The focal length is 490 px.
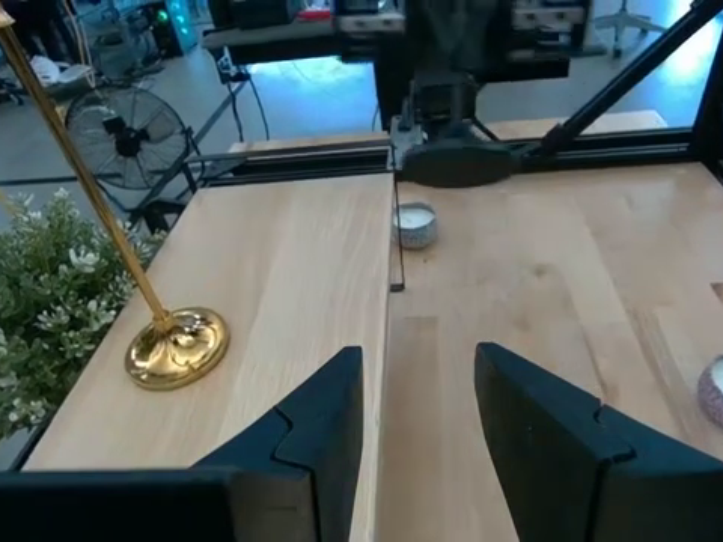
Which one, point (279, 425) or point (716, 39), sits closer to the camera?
point (279, 425)

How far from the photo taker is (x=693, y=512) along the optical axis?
0.04 metres

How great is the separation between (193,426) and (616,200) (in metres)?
0.59

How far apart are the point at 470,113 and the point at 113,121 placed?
2.20 m

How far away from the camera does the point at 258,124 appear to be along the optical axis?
3.02m

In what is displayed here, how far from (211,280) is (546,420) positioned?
1.090ft

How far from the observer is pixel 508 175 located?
27.96 inches

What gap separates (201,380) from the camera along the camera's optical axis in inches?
11.70

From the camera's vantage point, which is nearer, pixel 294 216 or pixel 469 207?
pixel 294 216

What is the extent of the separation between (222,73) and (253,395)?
98.9cm

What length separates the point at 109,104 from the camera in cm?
241.6

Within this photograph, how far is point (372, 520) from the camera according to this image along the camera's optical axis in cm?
22.1

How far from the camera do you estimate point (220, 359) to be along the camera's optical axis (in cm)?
30.8

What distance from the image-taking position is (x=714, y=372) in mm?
382

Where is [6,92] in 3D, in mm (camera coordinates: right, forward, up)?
(-2847, 3938, 1433)

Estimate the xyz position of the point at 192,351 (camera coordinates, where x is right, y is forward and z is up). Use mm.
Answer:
(-106, 307, -51)

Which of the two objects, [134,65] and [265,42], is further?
[134,65]

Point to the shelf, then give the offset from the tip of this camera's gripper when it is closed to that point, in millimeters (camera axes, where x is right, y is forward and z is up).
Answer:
(283, 286), offset (-68, 246, 9)
